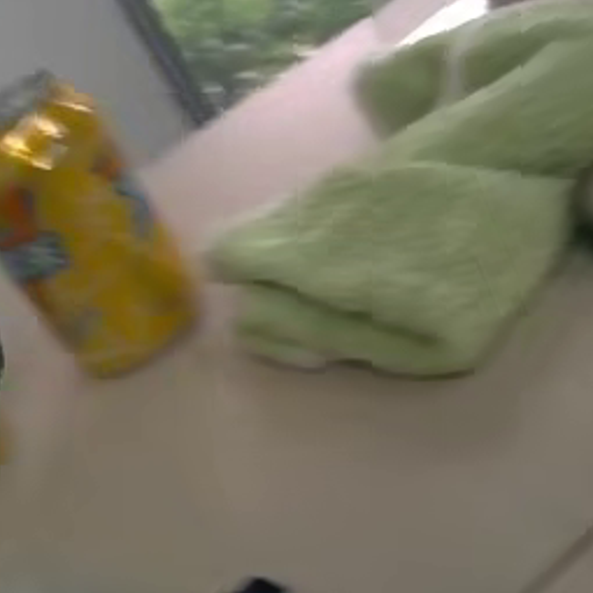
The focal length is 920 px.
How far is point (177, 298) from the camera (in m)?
0.329
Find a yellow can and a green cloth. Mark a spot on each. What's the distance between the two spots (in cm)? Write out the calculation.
Yellow can: at (45, 184), depth ≈ 29.5 cm
Green cloth: at (401, 261), depth ≈ 27.5 cm
Offset across the image ≈ 11.3 cm
Depth offset = 29.5 - 27.5 = 2.0 cm
Total distance = sqrt(offset across the image^2 + depth offset^2) = sqrt(11.3^2 + 2.0^2) = 11.5 cm
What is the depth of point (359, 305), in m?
0.281
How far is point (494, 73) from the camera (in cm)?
33.5
